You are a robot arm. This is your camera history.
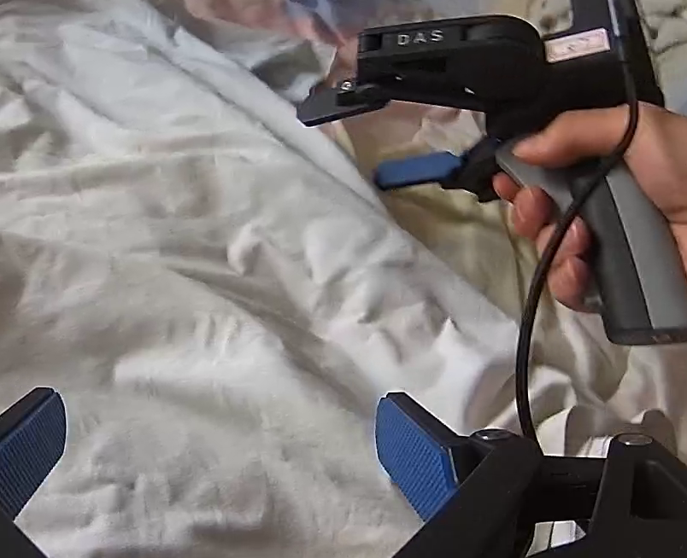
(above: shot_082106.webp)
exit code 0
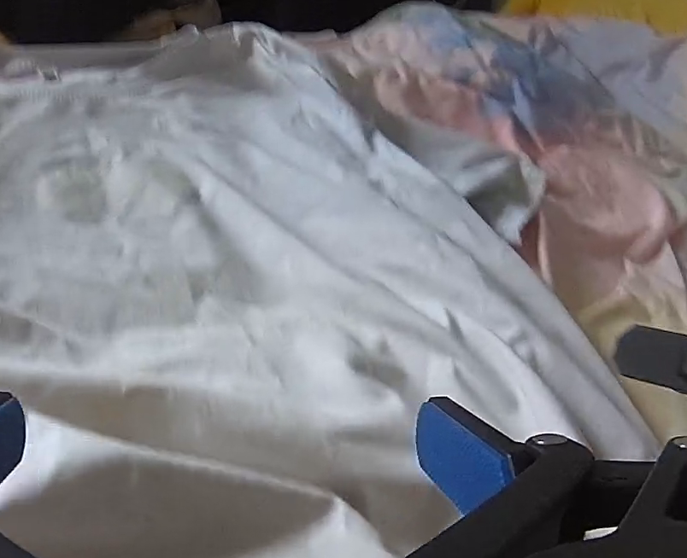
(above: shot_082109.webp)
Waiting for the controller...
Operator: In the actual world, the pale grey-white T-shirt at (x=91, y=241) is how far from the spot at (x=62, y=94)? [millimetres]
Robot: Approx. 179 mm.
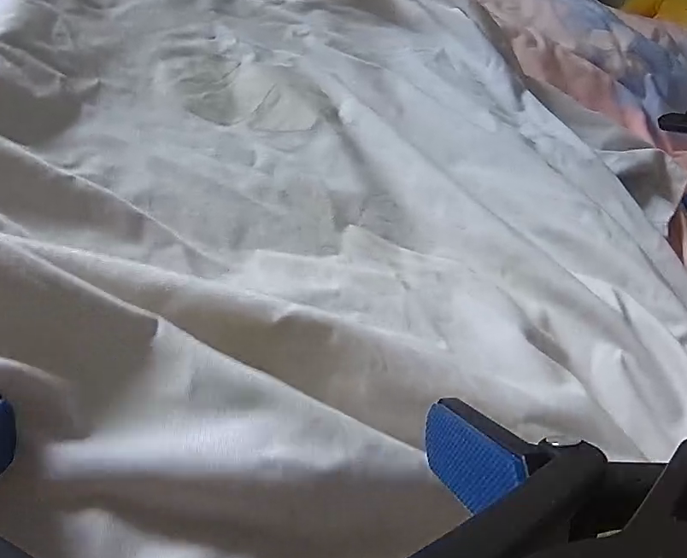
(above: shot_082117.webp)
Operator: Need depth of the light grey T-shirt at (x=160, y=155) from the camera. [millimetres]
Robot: Approx. 269 mm.
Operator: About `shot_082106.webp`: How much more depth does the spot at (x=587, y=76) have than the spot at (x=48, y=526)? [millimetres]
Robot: Approx. 79 mm.
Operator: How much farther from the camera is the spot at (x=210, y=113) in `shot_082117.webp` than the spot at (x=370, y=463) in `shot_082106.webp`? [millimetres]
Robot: 84 mm.
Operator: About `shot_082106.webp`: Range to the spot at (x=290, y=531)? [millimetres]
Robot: Approx. 203 mm.
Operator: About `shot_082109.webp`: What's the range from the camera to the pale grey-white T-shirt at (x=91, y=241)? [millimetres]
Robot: Approx. 340 mm.
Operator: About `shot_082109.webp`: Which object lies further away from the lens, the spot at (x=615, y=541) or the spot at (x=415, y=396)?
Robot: The spot at (x=415, y=396).
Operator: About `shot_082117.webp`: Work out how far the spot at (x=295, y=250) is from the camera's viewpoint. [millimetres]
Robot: Approx. 257 mm.
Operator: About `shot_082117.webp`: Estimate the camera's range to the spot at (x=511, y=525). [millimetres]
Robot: Approx. 78 mm.
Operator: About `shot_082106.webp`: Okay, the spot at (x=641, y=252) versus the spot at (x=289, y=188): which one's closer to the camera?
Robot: The spot at (x=641, y=252).
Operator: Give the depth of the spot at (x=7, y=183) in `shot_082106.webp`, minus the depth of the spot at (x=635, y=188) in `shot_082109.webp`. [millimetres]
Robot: -261 mm.
